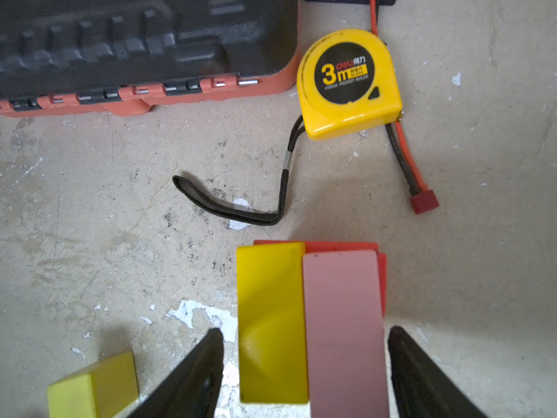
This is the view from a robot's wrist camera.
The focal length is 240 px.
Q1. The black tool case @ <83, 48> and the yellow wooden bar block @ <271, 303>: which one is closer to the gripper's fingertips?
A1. The yellow wooden bar block

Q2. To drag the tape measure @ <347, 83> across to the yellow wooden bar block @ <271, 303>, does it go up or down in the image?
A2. Down

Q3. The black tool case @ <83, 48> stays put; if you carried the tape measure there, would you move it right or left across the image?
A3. Left

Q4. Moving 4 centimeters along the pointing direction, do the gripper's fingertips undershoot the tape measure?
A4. Yes

